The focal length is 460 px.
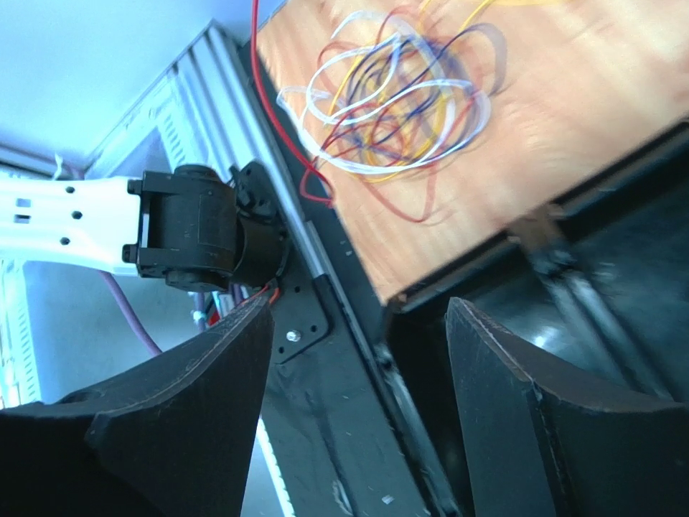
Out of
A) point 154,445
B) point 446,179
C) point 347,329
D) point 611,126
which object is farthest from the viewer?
point 347,329

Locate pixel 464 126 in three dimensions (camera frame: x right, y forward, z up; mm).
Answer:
(97, 369, 106)

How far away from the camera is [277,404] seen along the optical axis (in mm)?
419

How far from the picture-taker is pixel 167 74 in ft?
1.940

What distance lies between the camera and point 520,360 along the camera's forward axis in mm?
91

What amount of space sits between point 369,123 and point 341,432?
0.888ft

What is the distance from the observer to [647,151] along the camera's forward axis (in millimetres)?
267

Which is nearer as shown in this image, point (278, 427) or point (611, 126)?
point (611, 126)

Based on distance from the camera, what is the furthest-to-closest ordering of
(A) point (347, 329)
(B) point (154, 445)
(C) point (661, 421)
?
(A) point (347, 329), (B) point (154, 445), (C) point (661, 421)

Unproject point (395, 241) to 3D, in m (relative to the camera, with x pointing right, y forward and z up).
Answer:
(0.044, 0.388, 0.014)

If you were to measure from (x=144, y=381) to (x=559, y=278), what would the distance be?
0.217 m

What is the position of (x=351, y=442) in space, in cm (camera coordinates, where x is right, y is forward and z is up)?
(0.6, 37.7, -15.0)

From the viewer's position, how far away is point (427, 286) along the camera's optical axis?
32.9 cm

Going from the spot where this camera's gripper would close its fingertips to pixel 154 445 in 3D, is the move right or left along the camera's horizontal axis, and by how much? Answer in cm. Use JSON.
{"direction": "left", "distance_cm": 3.2}

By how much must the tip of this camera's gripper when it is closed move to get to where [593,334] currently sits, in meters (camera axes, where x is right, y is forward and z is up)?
(0.121, 0.077, -0.021)

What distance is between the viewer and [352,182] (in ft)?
1.377

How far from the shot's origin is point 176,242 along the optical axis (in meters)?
0.322

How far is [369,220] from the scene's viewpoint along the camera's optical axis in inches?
15.91

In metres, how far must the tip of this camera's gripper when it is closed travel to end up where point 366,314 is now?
0.246

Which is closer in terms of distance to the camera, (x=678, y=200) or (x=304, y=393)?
(x=678, y=200)

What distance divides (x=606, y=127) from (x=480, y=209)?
10.2 centimetres

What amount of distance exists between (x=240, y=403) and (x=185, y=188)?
249mm

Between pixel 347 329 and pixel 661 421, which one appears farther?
pixel 347 329

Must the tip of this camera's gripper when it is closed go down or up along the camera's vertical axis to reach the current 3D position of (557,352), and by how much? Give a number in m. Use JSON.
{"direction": "down", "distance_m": 0.047}

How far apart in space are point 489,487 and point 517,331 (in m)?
0.242

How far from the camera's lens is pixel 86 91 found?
57.9cm

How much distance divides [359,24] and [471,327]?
410 millimetres
